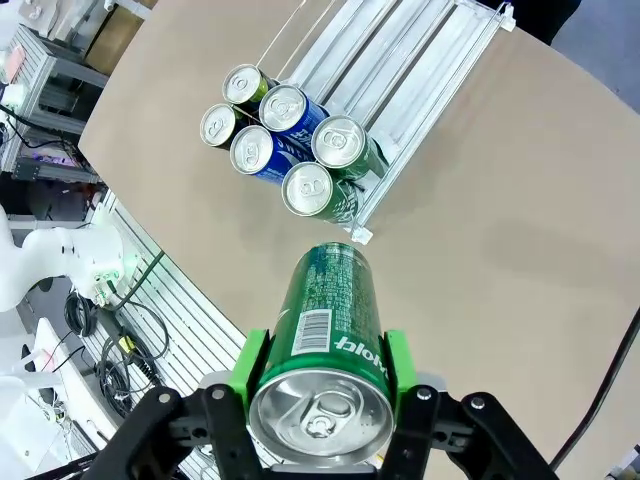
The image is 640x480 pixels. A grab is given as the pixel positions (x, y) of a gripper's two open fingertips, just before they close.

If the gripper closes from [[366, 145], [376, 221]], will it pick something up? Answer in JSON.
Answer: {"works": false, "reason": "finger_hits_object"}

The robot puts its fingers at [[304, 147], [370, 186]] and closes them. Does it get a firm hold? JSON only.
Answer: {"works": true}

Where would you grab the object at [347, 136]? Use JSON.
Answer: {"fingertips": [[305, 158], [315, 231]]}

